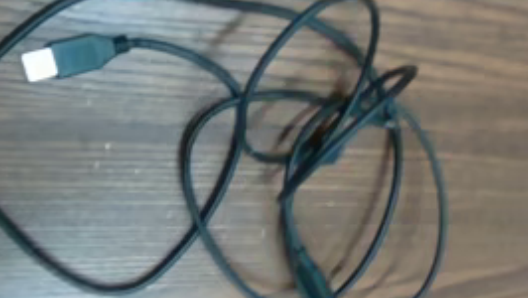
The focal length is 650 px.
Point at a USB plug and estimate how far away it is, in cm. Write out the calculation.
Pixel: (78, 54)
Edge pixels: (25, 67), (128, 44)
Span in the image = √((128 - 25)² + (67 - 44)²) = 106 px
Real span ≈ 4.7 cm
Distance from the camera = focal length × real span / span in the image = 650 × 4.7 / 106 = 28.8 cm
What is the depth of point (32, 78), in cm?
28.4
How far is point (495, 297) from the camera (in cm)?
42.6
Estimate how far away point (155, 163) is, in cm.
32.6
